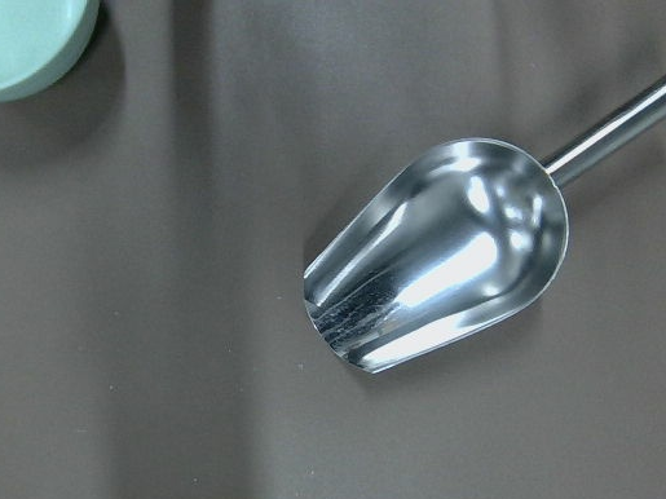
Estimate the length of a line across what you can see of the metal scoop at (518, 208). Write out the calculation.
Physical span ≈ 8.0 cm
Edges: (486, 140), (552, 279)
Apparent span = √((552 − 486)² + (279 − 140)²) = 154 px
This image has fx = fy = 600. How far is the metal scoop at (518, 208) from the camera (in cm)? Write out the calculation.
Depth = focal length × physical span / apparent span = 600 × 8.0 / 154 = 31.2 cm
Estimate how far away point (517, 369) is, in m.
0.344
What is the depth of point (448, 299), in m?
0.322
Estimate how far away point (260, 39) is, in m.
0.354
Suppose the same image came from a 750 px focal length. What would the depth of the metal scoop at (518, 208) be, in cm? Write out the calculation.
Depth = focal length × physical span / apparent span = 750 × 8.0 / 154 = 39.0 cm
